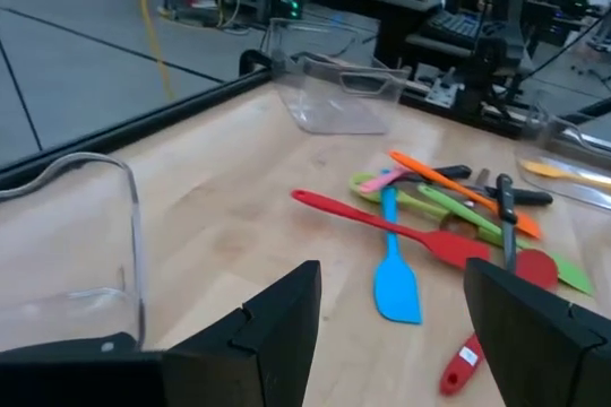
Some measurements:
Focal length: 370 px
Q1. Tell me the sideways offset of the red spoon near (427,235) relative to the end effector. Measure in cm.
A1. I'd say 6.0 centimeters to the right.

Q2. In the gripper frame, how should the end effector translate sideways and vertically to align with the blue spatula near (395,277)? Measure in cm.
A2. It's 2.5 centimeters to the right and 11.7 centimeters down in the gripper's frame.

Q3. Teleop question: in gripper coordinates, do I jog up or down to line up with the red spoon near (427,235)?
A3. To aim directly at the red spoon near (427,235), the end effector must shift, in its own frame, down.

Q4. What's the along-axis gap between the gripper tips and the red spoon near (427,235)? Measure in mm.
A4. Around 238 millimeters forward.

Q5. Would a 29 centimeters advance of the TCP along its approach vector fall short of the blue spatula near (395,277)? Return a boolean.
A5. false

